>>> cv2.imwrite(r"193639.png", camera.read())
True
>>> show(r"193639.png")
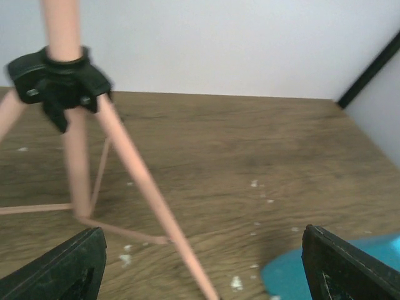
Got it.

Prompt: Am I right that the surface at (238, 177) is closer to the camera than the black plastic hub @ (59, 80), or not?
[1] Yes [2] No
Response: [2] No

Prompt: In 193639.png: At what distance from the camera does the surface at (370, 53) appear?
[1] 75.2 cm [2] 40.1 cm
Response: [1] 75.2 cm

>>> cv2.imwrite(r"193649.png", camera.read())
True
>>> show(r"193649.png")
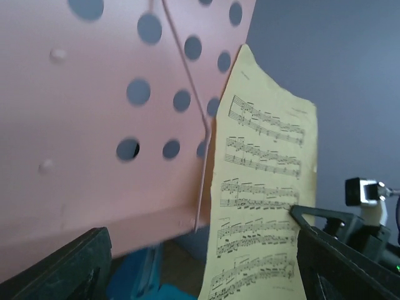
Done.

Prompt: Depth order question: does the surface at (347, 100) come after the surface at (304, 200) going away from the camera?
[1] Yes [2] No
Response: [1] Yes

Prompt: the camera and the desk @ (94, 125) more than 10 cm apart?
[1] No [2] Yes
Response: [2] Yes

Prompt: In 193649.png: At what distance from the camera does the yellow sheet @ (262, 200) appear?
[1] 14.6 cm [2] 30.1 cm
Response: [2] 30.1 cm

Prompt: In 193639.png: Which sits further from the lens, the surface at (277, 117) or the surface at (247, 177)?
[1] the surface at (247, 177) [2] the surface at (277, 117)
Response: [2] the surface at (277, 117)

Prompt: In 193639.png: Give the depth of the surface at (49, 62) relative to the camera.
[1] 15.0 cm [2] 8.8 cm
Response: [1] 15.0 cm

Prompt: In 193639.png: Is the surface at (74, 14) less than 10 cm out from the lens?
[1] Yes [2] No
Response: [2] No

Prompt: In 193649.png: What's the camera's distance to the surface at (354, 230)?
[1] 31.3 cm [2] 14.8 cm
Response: [1] 31.3 cm

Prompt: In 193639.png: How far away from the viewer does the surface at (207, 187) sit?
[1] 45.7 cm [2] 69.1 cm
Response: [1] 45.7 cm

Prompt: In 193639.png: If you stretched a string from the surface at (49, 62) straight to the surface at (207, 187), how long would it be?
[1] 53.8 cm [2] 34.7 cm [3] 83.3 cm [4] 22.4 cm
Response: [2] 34.7 cm

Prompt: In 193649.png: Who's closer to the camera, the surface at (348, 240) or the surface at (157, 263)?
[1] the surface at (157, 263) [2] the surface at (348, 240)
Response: [2] the surface at (348, 240)

